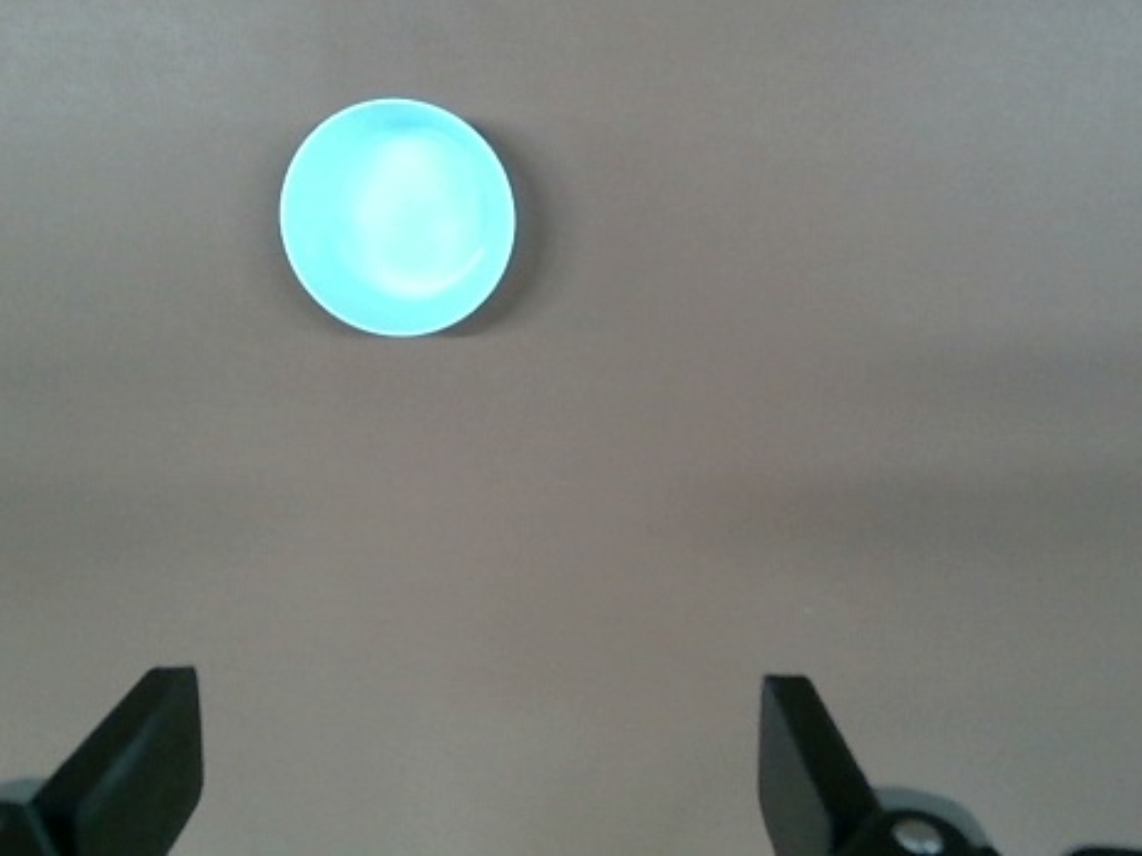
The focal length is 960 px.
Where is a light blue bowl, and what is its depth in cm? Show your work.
Position in the image: (398, 217)
Edge pixels: (279, 217), (517, 217)
Size in pixels = 517 − 279 = 238 px
Actual size ≈ 12.2 cm
Distance from the camera = focal length × actual size ÷ size in pixels = 960 × 12.2 ÷ 238 = 49.2 cm
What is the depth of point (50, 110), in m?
0.523
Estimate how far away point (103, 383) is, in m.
0.554
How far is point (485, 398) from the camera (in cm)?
54.8
